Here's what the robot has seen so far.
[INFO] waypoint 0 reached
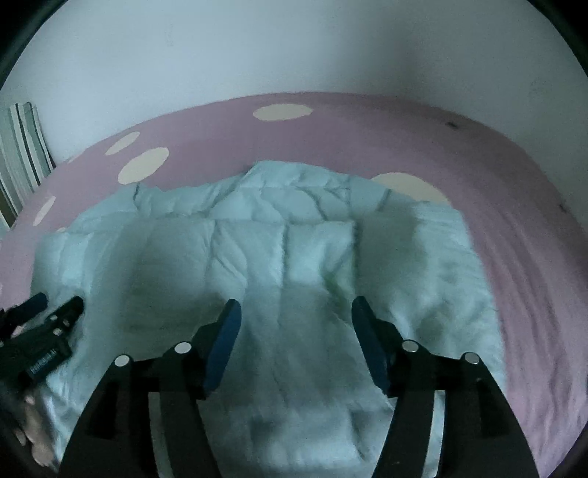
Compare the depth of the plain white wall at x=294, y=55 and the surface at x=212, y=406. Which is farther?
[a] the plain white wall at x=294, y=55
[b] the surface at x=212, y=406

a

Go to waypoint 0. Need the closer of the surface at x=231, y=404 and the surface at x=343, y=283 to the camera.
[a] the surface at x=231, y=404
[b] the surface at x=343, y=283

a

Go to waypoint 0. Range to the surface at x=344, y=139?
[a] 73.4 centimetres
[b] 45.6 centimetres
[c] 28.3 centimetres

c

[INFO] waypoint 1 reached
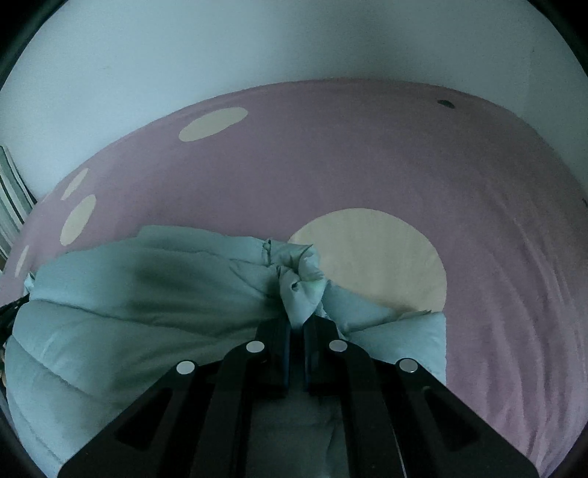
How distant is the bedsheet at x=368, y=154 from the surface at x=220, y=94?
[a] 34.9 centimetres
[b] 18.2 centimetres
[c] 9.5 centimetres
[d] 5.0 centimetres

a

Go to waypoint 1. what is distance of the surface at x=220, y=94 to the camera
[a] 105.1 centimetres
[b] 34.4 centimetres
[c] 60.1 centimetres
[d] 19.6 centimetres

b

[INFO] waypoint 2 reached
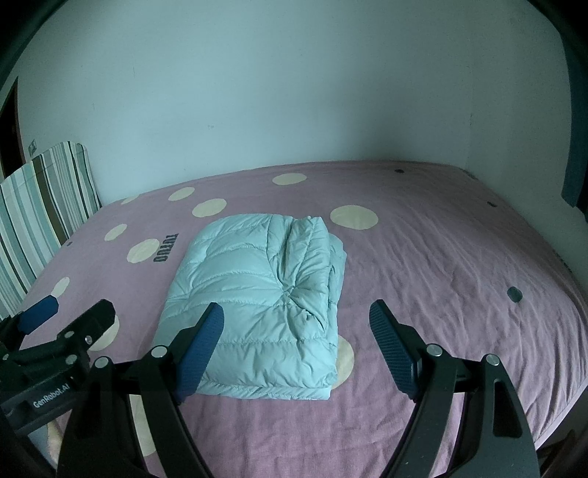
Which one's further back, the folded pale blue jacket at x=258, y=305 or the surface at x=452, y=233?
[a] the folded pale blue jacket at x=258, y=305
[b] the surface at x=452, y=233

b

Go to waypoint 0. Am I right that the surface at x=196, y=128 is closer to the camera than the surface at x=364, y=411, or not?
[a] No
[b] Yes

a

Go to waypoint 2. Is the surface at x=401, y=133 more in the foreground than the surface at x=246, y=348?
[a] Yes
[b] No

b

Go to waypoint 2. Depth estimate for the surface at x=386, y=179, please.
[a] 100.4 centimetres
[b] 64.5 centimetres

b

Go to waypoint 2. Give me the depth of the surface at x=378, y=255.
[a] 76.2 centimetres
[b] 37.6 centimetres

b

